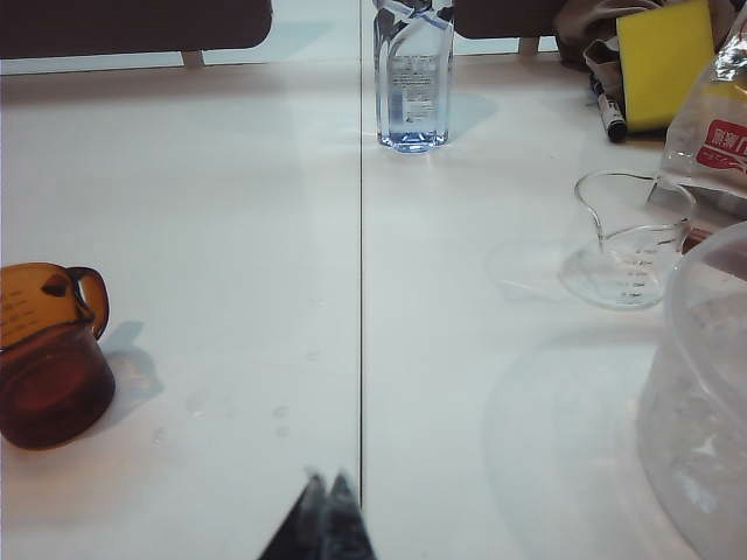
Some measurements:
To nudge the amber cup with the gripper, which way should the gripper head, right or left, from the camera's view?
Left

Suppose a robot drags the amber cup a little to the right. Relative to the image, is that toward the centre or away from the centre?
Toward the centre

